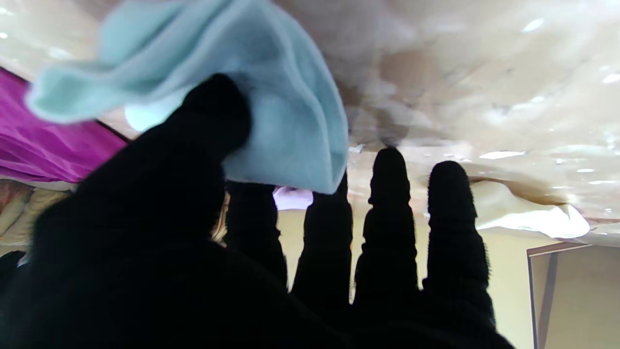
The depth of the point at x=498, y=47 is 3 inches.
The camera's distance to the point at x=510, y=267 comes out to 16 inches.
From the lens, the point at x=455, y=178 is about 5 inches away.
